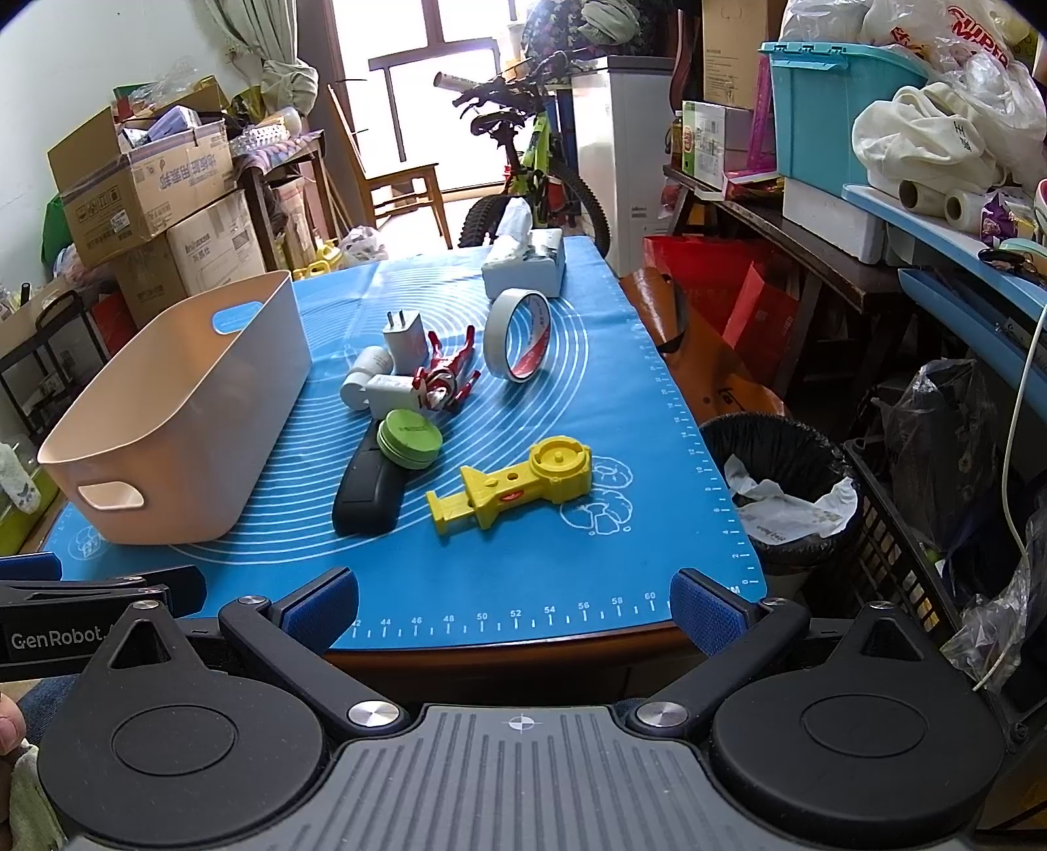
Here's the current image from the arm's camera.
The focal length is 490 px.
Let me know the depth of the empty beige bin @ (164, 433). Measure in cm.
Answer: ~25.9 cm.
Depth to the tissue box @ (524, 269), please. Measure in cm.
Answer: ~55.2 cm.
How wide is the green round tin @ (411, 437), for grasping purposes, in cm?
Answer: ~5.0 cm.
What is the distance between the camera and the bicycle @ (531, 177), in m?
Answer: ~1.101 m.
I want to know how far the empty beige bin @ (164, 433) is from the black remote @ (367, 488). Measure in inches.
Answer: ~6.0 in.
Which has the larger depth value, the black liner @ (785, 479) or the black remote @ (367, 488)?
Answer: The black liner.
